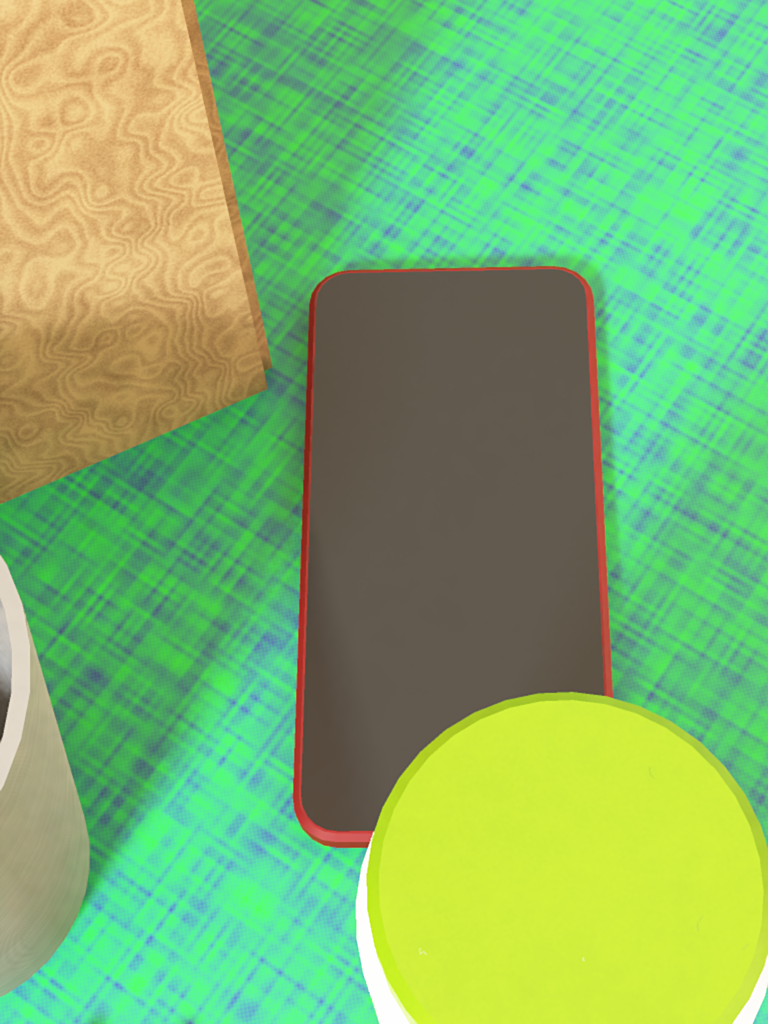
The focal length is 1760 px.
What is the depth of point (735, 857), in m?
0.257
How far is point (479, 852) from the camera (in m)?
0.259
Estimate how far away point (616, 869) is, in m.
0.257
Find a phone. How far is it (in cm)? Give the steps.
Location: (441, 520)
Endpoints: (301, 557), (605, 557)
Span in the image = 605 - 301 = 304 px
Actual span ≈ 7.0 cm
Distance = focal length · actual span / span in the image = 1760 · 7.0 / 304 = 40.5 cm
